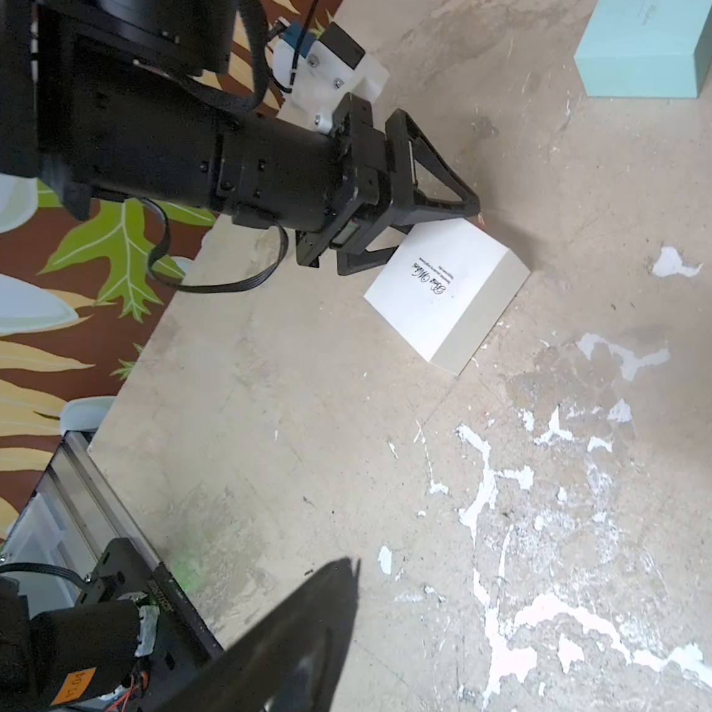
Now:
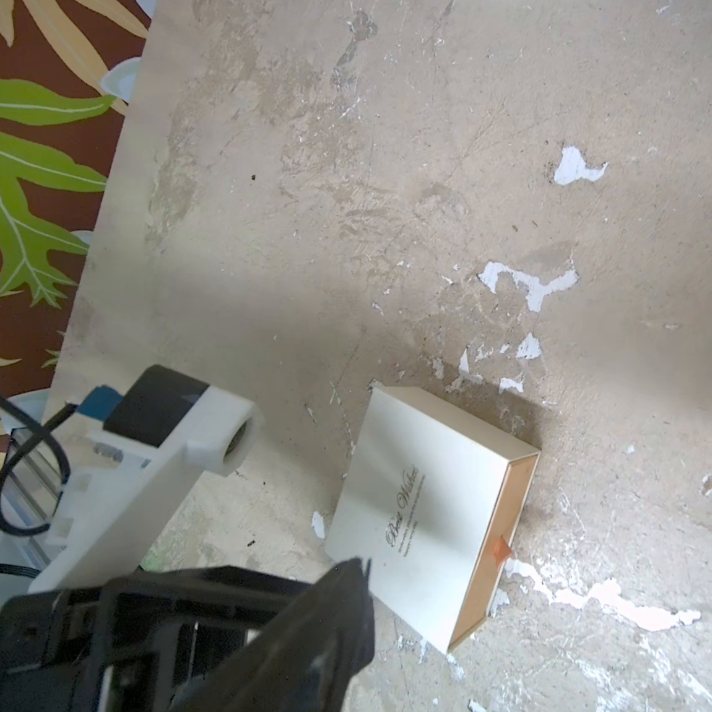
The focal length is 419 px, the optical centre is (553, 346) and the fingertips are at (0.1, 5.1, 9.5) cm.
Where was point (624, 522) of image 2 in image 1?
[708, 587]
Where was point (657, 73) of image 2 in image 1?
out of view
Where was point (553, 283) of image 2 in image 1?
[647, 357]
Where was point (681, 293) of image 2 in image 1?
out of view
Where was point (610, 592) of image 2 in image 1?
[691, 657]
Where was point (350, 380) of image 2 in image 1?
[438, 422]
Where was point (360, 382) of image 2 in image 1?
[447, 425]
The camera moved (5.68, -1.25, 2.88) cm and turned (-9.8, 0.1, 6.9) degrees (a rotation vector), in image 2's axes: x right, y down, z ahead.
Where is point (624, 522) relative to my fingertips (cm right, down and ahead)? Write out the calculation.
Match in image 1: (708, 587)
Lens distortion: small
Corrected for the turn = (708, 587) rotated by (9.8, -0.1, -6.9) degrees = (717, 481)
Disparity in x = 717 - 624 = 93 px
Pixels from centre = 717 - 553 = 164 px
Depth = (focal length · move right - pixels from centre · move ahead) / disparity = (419 · 5.68 - 164 · 2.88) / 93 = (2379.92 - 472.32) / 93 = 1907.6 / 93 = 20.5 cm
Right of the camera ≈ 3.5 cm
Down from the camera ≈ 8.0 cm
Offset = (right, down, depth) - fingertips = (3.5, 8.0, 20.5) - (0.1, 5.1, 9.5) = (3.4, 2.9, 11.0) cm
Is that point where the fingertips would close? no
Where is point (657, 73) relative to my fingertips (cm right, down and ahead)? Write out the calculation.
Match in image 1: out of view, so can't triangulate
Depth by eye ≈ 22.1 cm
Right of the camera ≈ 5.5 cm
Down from the camera ≈ -13.5 cm
Offset = (right, down, depth) - fingertips = (5.5, -13.5, 22.1) - (0.1, 5.1, 9.5) = (5.4, -18.6, 12.6) cm
Is that point where the fingertips would close? no
